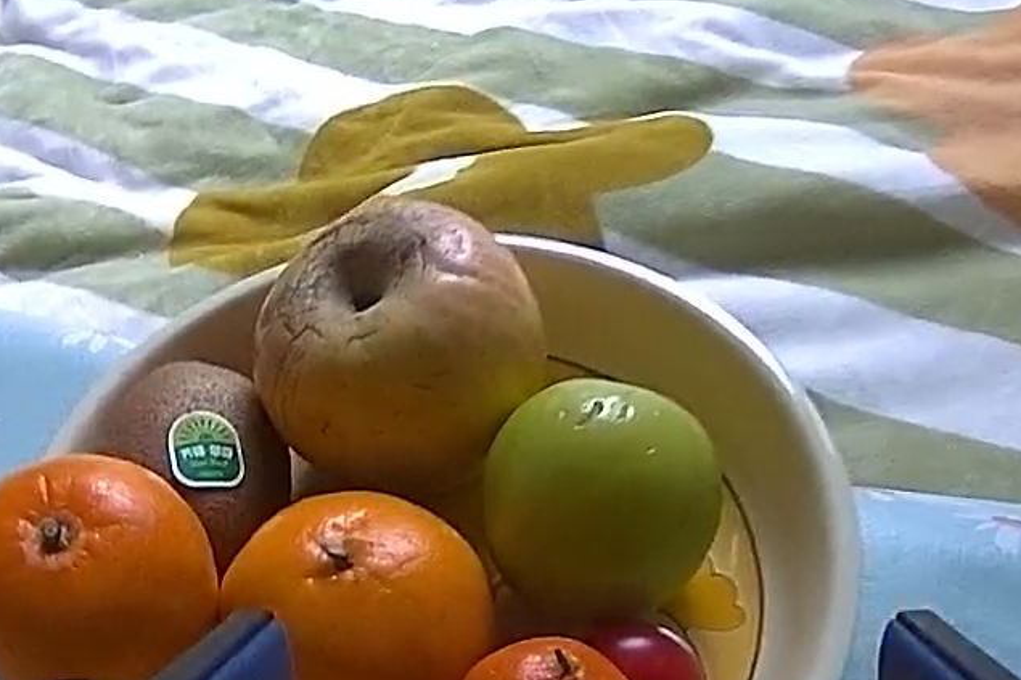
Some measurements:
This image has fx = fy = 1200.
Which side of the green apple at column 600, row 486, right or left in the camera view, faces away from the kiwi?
Right.

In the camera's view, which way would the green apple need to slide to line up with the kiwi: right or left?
Left.

